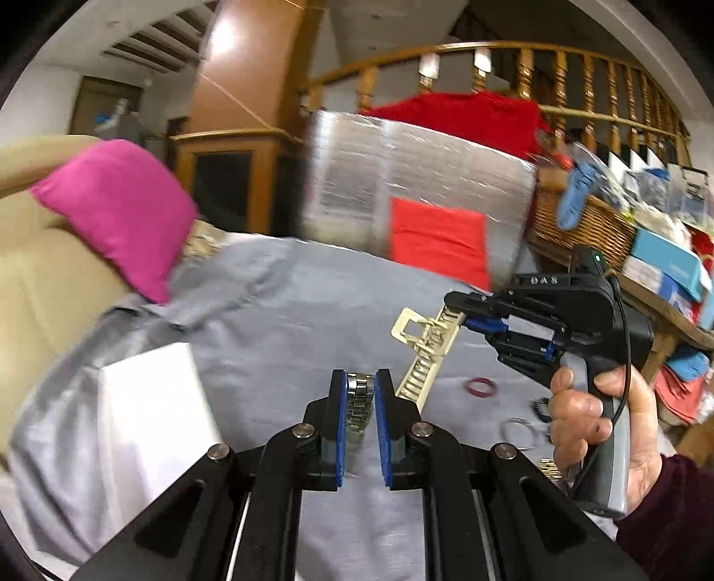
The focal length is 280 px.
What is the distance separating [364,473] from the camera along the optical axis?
0.851 feet

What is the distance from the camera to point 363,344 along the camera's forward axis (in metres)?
0.500

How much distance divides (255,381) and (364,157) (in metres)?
0.965

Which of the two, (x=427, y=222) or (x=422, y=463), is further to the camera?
(x=427, y=222)

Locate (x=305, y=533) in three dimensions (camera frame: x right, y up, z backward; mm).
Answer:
(-47, -210, -187)

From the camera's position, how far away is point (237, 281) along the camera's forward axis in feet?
1.934

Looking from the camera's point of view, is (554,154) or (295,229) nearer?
(554,154)

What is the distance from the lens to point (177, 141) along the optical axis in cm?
73.9

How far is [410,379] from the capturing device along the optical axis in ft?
0.710

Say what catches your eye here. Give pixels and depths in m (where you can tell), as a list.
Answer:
- draped red cloth [472,116]: 0.894 m
- wrinkled grey cloth covering [285,313]: 0.568 m
- slatted vent [147,46]
- magenta square cushion [120,209]
- glass-fronted wooden cabinet [227,178]

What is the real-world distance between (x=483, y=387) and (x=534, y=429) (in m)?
0.119

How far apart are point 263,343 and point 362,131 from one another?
3.038ft

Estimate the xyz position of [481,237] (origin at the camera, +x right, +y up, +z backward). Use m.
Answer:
(0.520, 0.284, -1.029)

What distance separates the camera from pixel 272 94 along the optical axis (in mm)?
711

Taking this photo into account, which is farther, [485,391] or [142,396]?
[485,391]

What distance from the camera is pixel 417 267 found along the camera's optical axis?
949 millimetres

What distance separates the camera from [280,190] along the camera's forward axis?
3.145 feet

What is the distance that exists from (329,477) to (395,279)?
28.38 inches
